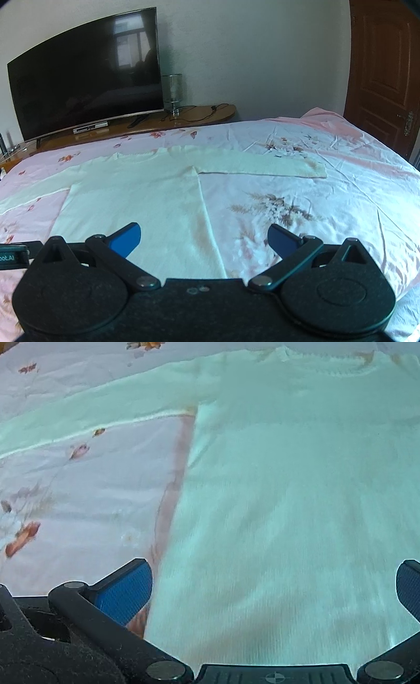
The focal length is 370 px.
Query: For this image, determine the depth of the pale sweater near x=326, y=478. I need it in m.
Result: 0.361 meters, roughly.
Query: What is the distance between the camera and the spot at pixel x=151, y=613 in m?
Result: Roughly 0.291 meters from the viewpoint.
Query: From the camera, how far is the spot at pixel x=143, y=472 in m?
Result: 0.403 meters, roughly.
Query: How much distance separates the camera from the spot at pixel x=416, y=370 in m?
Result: The camera is 0.480 meters from the spot at pixel x=416, y=370.
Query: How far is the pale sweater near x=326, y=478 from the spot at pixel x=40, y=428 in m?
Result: Somewhere around 0.389 meters.
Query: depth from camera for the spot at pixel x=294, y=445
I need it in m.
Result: Maybe 0.397 meters.
